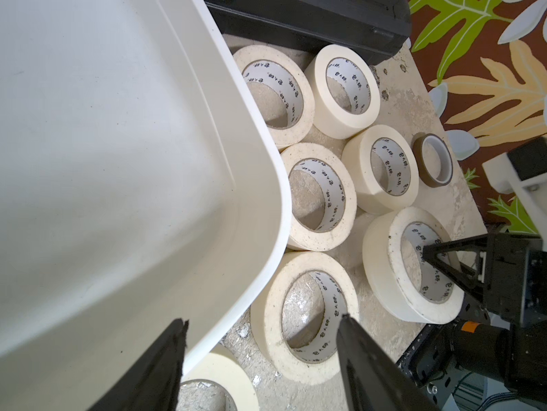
From the lens, the roll seen at (309,364) is about 8.7 in away.
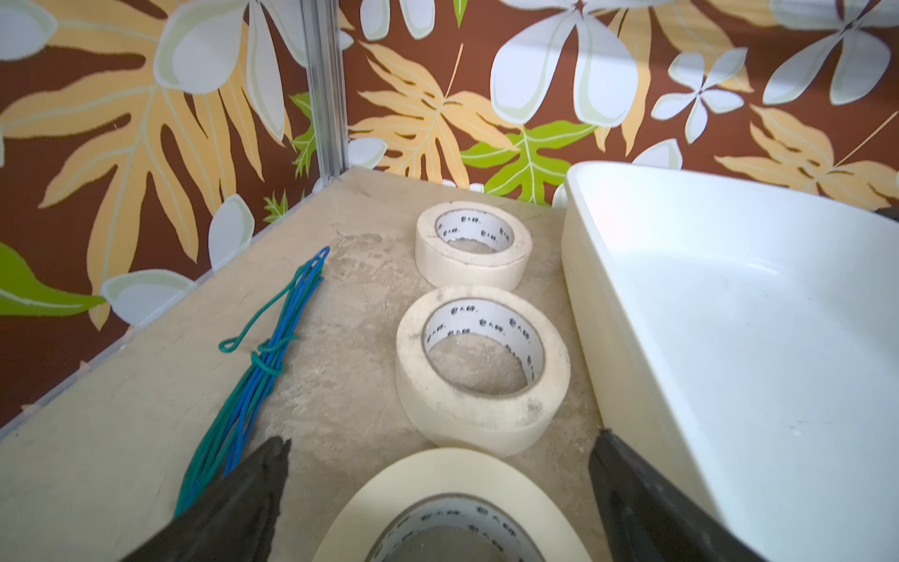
From the lens, the roll seen at (460,219) is about 13.8 in away.
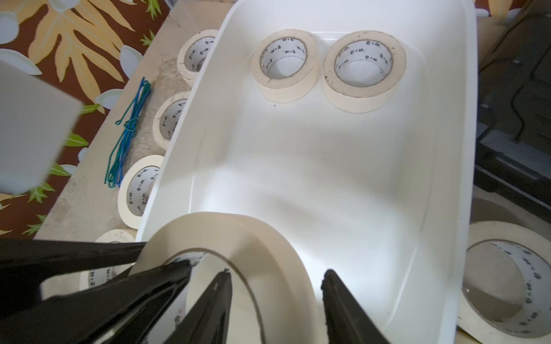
From the lens, the roll seen at (364,62) is about 12.8 in away.
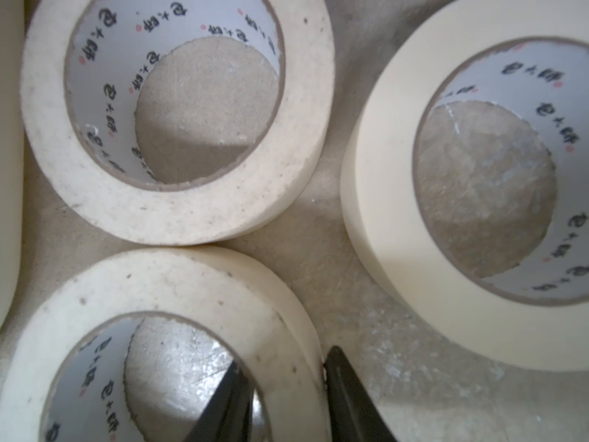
From the lens, the roll seen at (545,59) is about 3.5 in away.
